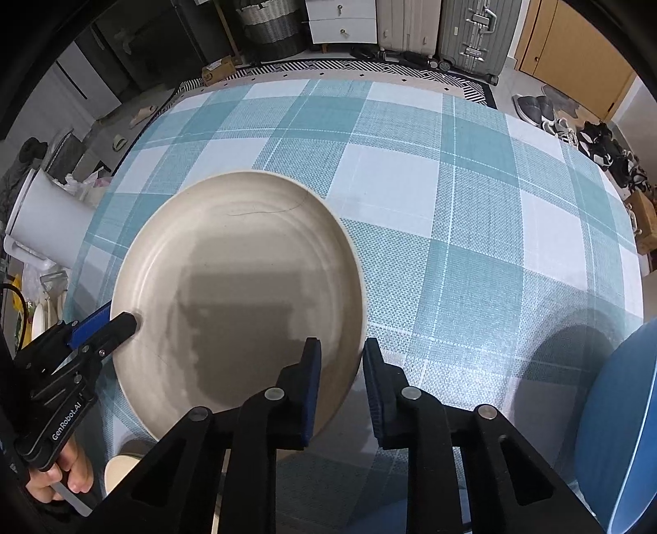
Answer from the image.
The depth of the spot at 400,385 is 8.0 cm.
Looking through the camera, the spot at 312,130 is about 21.4 cm away.
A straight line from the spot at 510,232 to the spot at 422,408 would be 17.4 cm long.
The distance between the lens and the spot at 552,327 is 14.6 cm.
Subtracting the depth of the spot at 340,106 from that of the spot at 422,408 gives -15.5 cm.
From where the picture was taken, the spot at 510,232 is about 16.9 cm away.
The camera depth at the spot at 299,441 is 6.1 cm.
